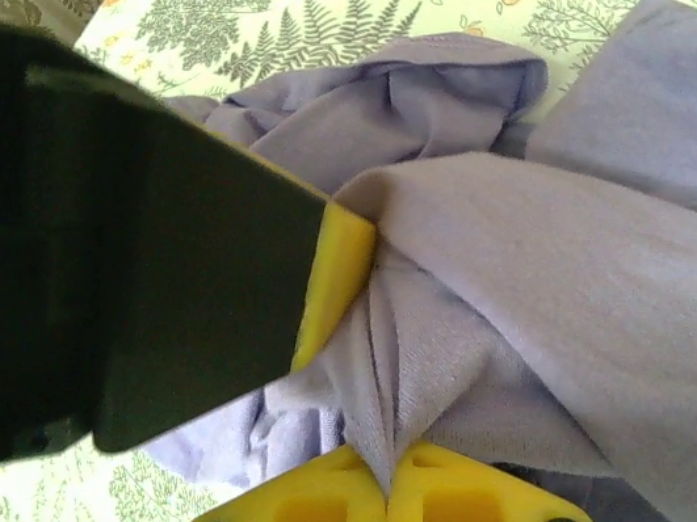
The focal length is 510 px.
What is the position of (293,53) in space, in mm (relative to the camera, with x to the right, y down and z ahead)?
(-37, -139, 347)

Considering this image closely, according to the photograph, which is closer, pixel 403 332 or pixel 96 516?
pixel 403 332

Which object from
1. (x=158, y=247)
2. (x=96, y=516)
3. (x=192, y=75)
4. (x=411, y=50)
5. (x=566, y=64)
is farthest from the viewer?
(x=192, y=75)

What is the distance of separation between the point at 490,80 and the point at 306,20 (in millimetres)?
181

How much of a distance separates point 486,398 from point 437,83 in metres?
0.170

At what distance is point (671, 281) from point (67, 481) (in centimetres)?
31.5

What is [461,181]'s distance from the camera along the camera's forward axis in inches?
4.60

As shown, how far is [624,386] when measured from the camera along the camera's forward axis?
9.1 cm

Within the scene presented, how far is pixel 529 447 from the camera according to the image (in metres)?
0.091

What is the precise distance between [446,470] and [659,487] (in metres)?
0.048

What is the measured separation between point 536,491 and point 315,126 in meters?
0.177

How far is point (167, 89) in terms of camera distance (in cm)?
40.1

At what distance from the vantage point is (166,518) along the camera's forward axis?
0.822ft

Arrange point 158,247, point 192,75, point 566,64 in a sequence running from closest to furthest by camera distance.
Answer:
point 158,247 < point 566,64 < point 192,75

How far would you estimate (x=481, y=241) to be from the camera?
0.105 metres

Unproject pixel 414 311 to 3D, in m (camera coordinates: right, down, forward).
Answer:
(0.013, 0.010, 0.099)

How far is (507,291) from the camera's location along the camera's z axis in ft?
0.320

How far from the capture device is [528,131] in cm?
22.2

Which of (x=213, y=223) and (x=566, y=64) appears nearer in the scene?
(x=213, y=223)

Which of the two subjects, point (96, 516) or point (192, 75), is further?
point (192, 75)

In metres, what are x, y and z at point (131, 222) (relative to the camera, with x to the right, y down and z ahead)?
(-0.029, -0.005, 0.070)

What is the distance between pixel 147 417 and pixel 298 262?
35 millimetres

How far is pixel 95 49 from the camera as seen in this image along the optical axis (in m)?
0.486
